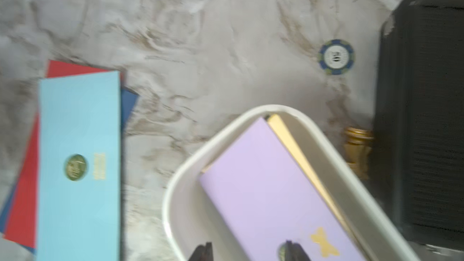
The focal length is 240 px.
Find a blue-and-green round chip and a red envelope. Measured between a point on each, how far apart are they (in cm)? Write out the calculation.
Blue-and-green round chip: pixel (336, 54), depth ~ 28.2 cm
Red envelope: pixel (19, 231), depth ~ 30.2 cm
Offset across the image ~ 44.0 cm
Depth offset = 30.2 - 28.2 = 2.0 cm
Straight-line distance = sqrt(offset across the image**2 + depth offset**2) = sqrt(44.0**2 + 2.0**2) = 44.0 cm
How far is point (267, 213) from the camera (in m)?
0.217
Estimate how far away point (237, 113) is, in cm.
28.7
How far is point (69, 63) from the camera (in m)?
0.325
